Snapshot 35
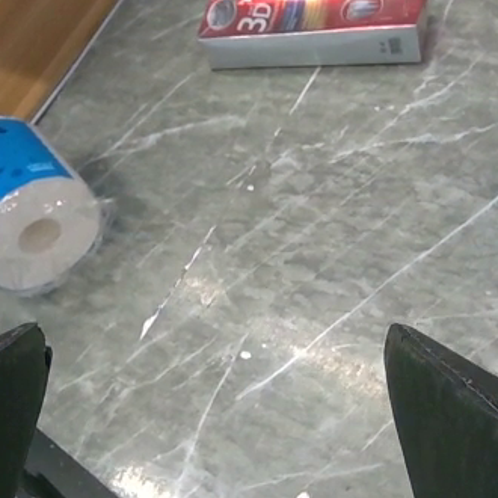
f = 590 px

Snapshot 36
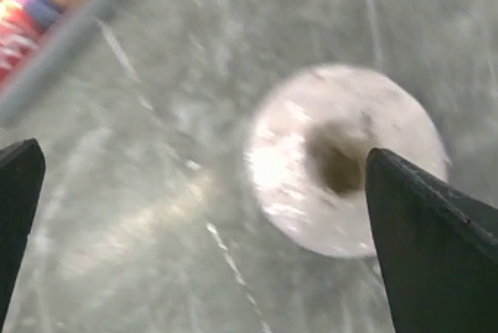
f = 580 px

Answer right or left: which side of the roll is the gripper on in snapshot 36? left
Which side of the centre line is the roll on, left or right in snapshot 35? left
